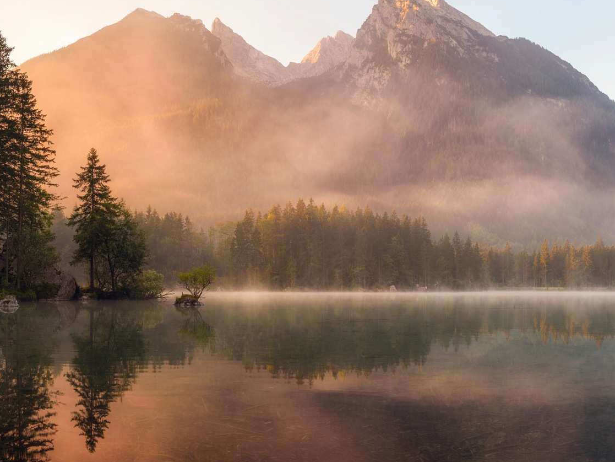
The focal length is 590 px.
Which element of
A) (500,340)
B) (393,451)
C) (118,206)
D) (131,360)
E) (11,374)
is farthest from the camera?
(118,206)

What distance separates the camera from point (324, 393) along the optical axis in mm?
11229

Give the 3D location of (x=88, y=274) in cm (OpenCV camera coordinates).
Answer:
(-2125, 476, 6278)

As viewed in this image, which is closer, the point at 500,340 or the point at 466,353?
the point at 466,353

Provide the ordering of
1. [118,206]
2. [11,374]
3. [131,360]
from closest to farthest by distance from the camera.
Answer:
1. [11,374]
2. [131,360]
3. [118,206]

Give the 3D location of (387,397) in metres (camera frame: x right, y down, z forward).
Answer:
(1.55, 3.16, 10.73)

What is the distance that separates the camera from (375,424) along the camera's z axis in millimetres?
8687

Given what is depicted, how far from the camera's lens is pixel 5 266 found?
170ft

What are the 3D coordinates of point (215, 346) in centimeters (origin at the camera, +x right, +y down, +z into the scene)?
(-291, 392, 1995)

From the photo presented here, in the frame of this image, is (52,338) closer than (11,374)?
No

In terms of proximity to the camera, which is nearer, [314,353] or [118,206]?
[314,353]

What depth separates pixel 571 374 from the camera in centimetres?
1314

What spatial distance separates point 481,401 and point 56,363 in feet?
35.0

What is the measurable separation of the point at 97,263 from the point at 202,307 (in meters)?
14.4

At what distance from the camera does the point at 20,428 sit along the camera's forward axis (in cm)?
869

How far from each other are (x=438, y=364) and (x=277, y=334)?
416 inches

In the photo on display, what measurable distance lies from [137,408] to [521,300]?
72608 mm

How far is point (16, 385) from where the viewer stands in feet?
40.3

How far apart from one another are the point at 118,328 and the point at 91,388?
15.2 meters

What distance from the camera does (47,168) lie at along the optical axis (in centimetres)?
5731

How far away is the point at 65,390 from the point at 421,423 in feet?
23.2

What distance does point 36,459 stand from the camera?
7.25 m

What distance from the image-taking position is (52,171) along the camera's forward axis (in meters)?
57.0
